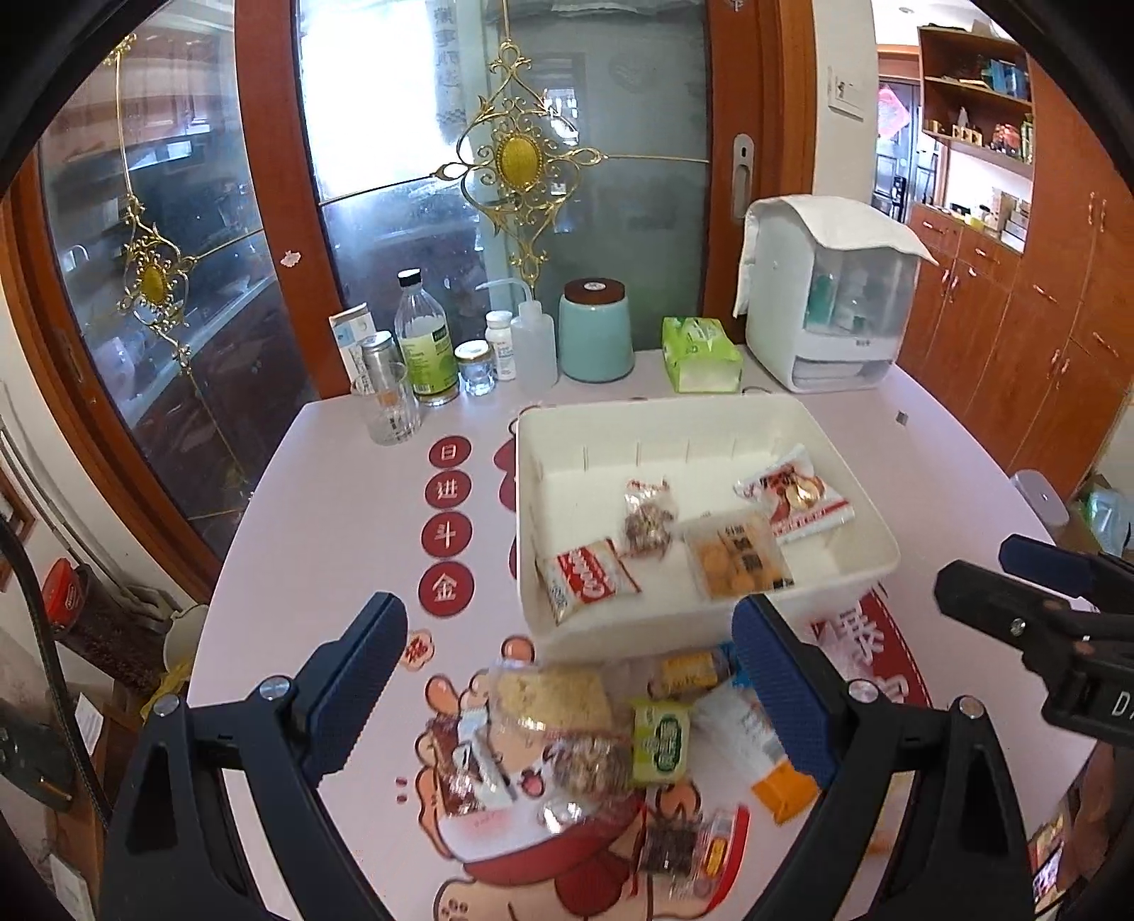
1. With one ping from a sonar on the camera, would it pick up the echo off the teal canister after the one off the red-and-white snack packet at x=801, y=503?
yes
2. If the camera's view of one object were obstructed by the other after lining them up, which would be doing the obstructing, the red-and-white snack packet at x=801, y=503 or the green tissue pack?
the red-and-white snack packet
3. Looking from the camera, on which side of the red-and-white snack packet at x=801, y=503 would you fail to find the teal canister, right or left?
right
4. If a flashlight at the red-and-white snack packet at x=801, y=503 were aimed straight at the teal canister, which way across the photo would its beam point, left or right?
left
